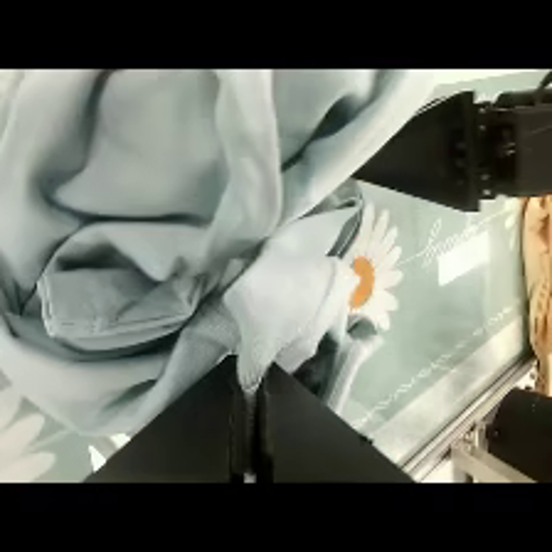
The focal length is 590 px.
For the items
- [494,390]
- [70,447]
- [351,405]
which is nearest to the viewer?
[70,447]

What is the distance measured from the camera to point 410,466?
0.525 metres

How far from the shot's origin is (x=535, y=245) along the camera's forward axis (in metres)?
0.672

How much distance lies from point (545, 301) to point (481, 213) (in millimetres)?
196

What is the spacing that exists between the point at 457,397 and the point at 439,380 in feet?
0.136

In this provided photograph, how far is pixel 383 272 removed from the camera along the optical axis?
0.474 metres

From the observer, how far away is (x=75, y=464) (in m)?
0.301

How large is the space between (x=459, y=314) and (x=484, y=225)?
0.305ft

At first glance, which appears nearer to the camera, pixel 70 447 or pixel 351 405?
pixel 70 447

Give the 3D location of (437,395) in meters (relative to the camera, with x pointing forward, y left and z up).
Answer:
(0.557, -0.169, -0.104)

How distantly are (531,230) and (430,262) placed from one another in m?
0.209

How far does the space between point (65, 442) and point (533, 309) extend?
572mm

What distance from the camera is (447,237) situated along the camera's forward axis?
0.540m

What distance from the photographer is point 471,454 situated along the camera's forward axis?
0.565 meters

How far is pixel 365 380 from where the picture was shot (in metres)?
0.474

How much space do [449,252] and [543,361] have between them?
0.259 meters

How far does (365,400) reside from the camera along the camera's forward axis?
0.475 meters

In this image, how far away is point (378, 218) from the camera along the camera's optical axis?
1.503ft

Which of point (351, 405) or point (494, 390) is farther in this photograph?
point (494, 390)

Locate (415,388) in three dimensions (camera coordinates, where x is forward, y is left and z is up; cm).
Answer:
(52.8, -14.1, -9.2)

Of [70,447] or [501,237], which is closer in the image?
[70,447]

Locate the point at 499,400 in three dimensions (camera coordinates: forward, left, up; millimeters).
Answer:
(632, -258, -123)

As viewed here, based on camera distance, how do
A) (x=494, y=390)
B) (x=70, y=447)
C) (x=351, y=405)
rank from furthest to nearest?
(x=494, y=390) > (x=351, y=405) > (x=70, y=447)
